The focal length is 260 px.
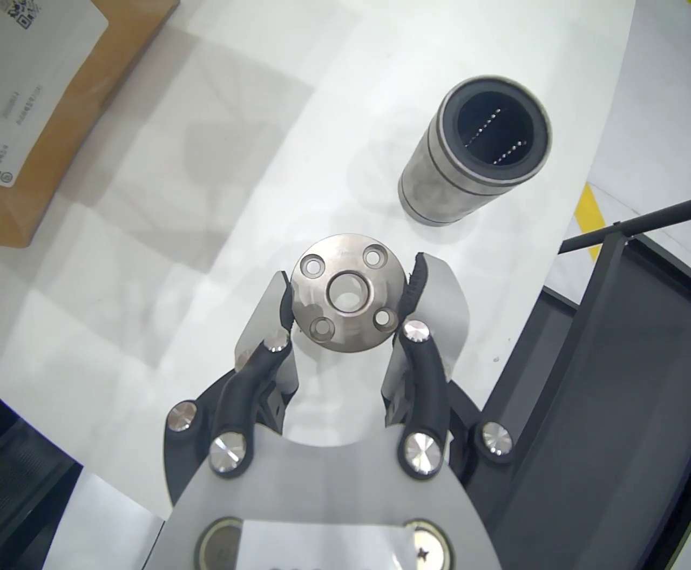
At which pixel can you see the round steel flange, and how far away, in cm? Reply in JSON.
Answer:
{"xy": [346, 324], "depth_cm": 11.1}

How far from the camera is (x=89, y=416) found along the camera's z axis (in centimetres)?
16.8

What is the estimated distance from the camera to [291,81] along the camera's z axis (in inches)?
7.13

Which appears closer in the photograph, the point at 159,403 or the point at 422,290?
the point at 422,290

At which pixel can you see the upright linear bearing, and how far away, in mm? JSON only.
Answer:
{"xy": [469, 162], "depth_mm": 105}

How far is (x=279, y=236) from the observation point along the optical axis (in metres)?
0.174

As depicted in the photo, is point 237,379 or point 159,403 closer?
point 237,379

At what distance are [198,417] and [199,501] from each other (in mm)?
26

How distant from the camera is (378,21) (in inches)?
7.21

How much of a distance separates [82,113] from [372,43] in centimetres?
21.6

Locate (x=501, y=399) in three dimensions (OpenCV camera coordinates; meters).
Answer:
(0.442, 0.336, 0.671)

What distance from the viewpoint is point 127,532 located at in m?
0.364

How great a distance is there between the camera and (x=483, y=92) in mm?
108

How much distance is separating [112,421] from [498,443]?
0.755 ft

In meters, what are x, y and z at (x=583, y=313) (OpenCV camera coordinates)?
(0.378, 0.059, 0.373)

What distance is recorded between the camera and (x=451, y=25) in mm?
182

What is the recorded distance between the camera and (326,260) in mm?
113

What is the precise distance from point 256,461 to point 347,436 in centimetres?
12.8

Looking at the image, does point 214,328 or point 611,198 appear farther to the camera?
point 611,198
